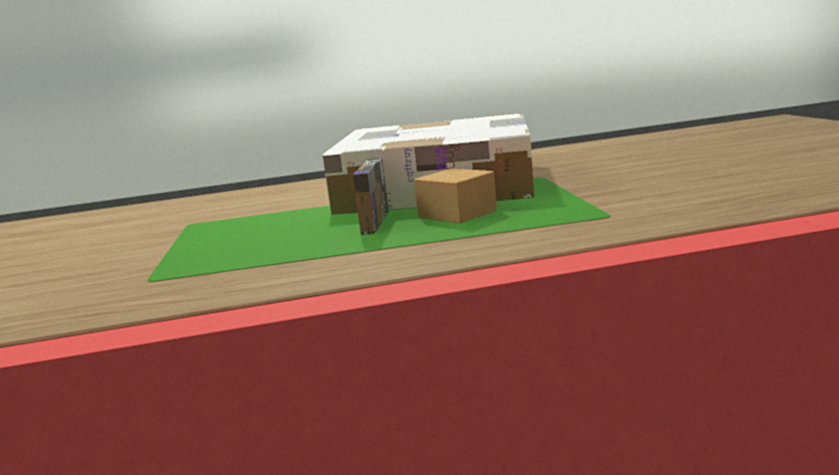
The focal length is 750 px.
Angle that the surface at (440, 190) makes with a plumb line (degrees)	0
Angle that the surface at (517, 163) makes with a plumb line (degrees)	0
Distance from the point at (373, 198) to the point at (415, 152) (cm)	10
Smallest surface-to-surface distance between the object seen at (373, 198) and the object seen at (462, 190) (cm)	4
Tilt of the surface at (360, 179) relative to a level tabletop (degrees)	89
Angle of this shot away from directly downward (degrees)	75
